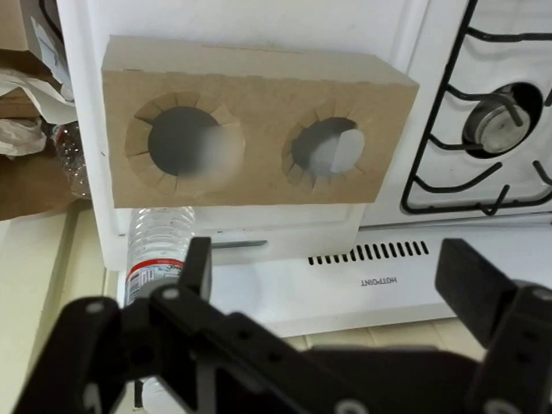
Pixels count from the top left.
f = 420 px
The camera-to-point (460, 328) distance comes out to 21.7 in.
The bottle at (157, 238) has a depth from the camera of 13.5 in.
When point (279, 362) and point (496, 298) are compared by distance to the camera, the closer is point (279, 362).
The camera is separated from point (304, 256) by 20.3 in.
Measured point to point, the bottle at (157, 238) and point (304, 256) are 8.7 in apart.
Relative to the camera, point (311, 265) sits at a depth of 20.3 in.
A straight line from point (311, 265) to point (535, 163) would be 12.3 in long.
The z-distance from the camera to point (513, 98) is 19.6 in.
